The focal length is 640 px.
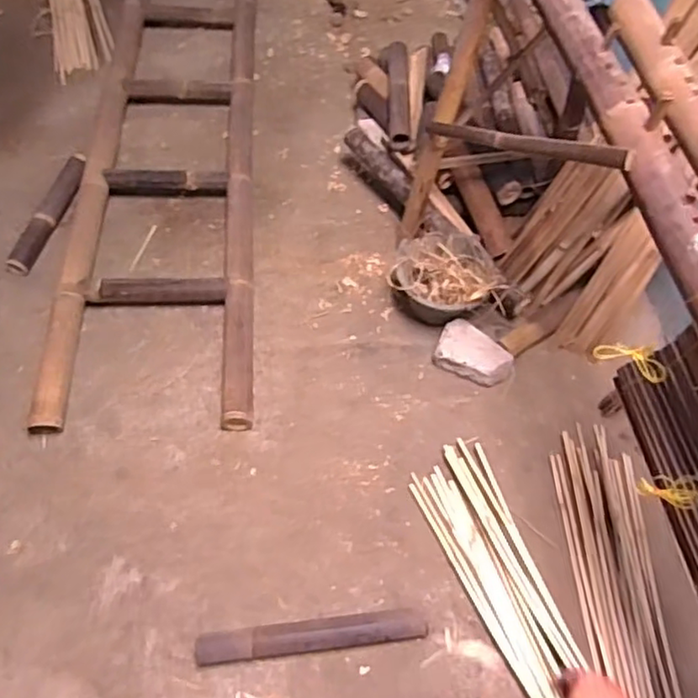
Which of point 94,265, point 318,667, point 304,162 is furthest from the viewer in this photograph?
point 304,162

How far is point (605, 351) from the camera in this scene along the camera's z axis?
1015mm

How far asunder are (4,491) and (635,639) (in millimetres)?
1481

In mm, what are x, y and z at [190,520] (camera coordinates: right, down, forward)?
(-374, 405, 1504)

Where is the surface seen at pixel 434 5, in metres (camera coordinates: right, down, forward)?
(0.324, -1.305, 2.425)

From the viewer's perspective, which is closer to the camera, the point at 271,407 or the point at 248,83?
the point at 271,407

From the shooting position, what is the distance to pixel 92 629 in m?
1.40

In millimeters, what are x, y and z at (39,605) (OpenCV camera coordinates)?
(-688, 569, 1417)

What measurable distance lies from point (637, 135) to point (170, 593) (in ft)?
4.23

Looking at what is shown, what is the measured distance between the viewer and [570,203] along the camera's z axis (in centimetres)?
155.8

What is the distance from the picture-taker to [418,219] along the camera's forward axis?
68.99 inches

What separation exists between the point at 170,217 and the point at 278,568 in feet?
3.63

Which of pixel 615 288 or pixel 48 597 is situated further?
pixel 615 288

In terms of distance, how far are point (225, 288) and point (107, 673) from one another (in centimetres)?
95.7

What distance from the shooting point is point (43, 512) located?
59.38 inches

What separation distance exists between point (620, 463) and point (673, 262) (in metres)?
0.88

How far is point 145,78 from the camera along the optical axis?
7.013 feet

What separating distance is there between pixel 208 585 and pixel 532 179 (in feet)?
4.63

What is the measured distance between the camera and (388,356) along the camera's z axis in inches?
68.59

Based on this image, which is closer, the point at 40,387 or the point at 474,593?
the point at 474,593

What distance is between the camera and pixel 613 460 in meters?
1.60

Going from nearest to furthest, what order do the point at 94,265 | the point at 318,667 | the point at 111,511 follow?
the point at 318,667
the point at 111,511
the point at 94,265

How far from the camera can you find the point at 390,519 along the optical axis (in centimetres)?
152.9
